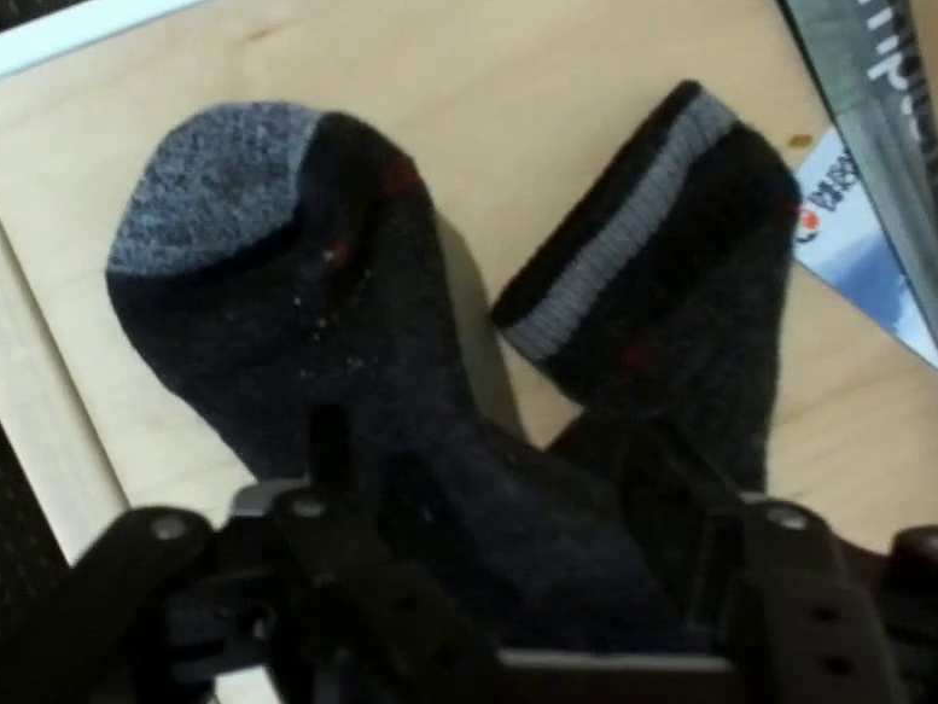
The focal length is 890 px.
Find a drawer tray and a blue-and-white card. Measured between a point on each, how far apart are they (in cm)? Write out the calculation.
Drawer tray: pixel (507, 56), depth ≈ 21.3 cm
Blue-and-white card: pixel (852, 267), depth ≈ 23.2 cm
Difference in the image plane ≈ 10.6 cm
Depth difference = 23.2 - 21.3 = 1.9 cm
Straight-line distance = sqrt(difference in the image plane^2 + depth difference^2) = sqrt(10.6^2 + 1.9^2) = 10.8 cm
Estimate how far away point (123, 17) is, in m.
0.200
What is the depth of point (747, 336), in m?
0.208
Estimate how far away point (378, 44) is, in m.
0.208
